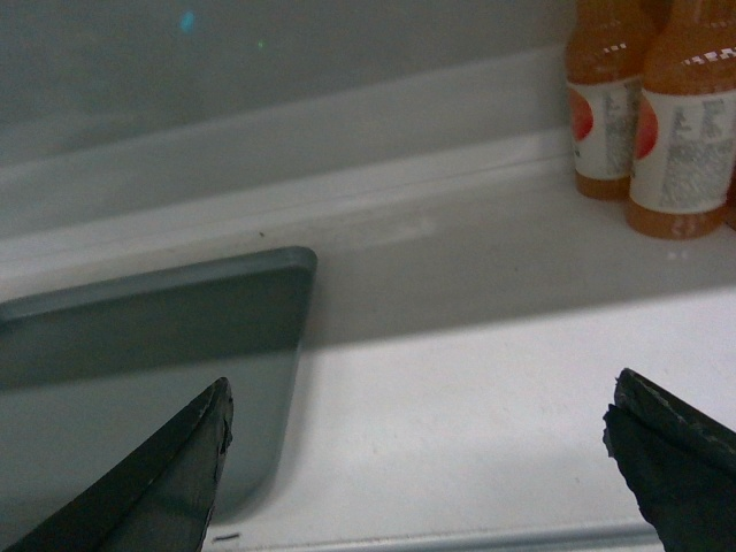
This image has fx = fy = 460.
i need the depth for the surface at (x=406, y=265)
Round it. 39 cm
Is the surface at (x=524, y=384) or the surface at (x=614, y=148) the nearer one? the surface at (x=524, y=384)
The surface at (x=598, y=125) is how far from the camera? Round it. 36 cm
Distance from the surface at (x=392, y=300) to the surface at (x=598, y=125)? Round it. 21 cm
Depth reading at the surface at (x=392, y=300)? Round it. 36 cm
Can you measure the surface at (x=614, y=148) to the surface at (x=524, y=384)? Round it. 22 cm
